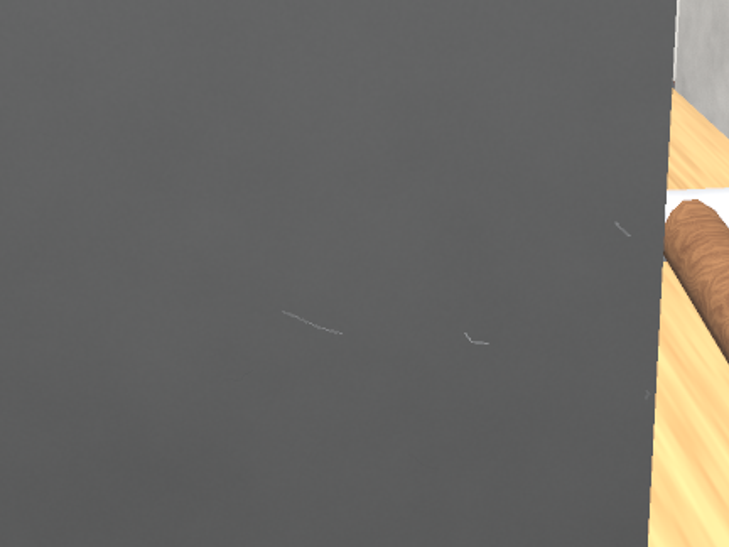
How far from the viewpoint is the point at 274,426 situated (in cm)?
25.5

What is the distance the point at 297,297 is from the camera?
9.66 inches

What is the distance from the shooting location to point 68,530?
0.856 ft

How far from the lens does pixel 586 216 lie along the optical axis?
0.799ft

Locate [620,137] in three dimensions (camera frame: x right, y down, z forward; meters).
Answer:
(0.044, -0.023, 0.238)

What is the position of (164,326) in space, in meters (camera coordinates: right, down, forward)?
(-0.035, 0.009, 0.246)

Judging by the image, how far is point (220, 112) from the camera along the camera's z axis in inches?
9.07

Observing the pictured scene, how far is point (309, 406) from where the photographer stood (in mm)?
254

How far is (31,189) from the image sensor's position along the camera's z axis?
9.19 inches

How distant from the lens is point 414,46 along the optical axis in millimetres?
229

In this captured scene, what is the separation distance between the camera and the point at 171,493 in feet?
0.851

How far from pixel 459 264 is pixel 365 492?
49mm

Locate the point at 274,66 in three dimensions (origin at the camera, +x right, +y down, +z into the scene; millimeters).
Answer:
(-15, -34, 228)
